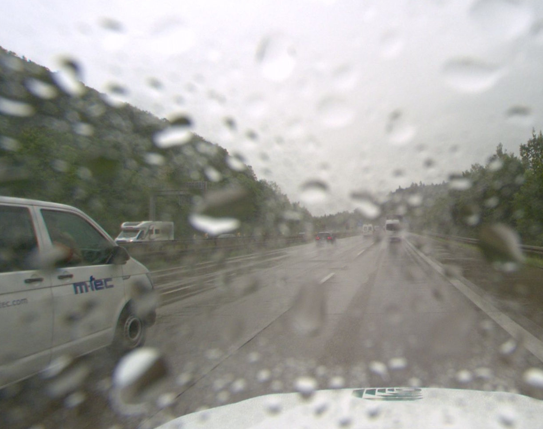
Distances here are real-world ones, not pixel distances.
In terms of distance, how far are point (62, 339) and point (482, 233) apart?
1780 inches

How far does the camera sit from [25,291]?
14.7ft

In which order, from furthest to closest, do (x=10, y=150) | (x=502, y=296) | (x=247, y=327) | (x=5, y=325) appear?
(x=10, y=150) → (x=502, y=296) → (x=247, y=327) → (x=5, y=325)

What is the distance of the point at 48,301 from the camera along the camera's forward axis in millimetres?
4685

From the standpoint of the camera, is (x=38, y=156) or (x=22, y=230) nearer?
(x=22, y=230)

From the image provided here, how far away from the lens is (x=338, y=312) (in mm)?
7680

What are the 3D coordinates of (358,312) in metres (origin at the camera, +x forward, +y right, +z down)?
(7.73, 1.64, 1.78)

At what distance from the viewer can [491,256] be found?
66.4ft

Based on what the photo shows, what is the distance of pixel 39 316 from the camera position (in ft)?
15.0

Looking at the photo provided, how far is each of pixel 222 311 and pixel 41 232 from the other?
4430 mm

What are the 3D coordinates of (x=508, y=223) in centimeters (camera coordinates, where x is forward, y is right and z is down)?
(3351, 2057, 70)

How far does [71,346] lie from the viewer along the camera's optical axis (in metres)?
4.83

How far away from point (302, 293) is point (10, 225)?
7104mm

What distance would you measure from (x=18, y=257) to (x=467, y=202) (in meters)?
57.4

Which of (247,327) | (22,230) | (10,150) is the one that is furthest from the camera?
(10,150)

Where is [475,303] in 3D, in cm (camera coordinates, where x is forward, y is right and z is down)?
(790, 412, 177)

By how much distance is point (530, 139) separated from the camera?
3344cm

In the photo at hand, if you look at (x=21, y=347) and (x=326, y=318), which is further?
(x=326, y=318)

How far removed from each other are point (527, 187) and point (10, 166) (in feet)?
159

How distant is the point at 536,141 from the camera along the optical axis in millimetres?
33273

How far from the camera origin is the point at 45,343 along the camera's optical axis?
461cm

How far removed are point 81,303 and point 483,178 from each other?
44991mm
